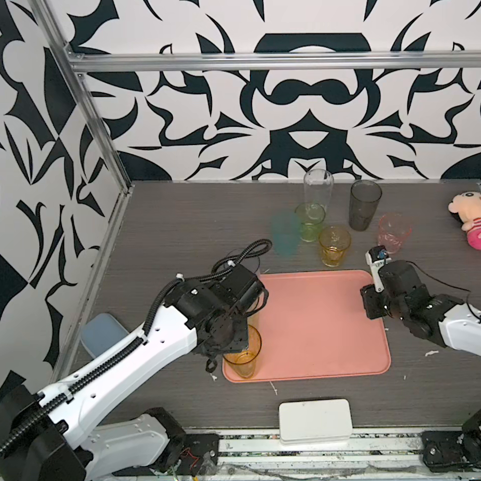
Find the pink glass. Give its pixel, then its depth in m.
(392, 233), 1.106 m
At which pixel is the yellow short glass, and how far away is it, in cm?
(332, 241), 103.4 cm
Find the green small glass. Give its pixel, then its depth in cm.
(310, 216), 113.1 cm
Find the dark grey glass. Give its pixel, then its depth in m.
(363, 201), 1.048 m
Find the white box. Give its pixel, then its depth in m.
(306, 420), 0.752 m
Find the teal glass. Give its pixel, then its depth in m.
(287, 239), 1.075 m
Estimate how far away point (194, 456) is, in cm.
74.6
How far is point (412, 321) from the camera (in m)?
0.661
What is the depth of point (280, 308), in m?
0.953
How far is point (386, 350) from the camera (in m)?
0.883
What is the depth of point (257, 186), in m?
1.269
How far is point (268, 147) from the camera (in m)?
1.192
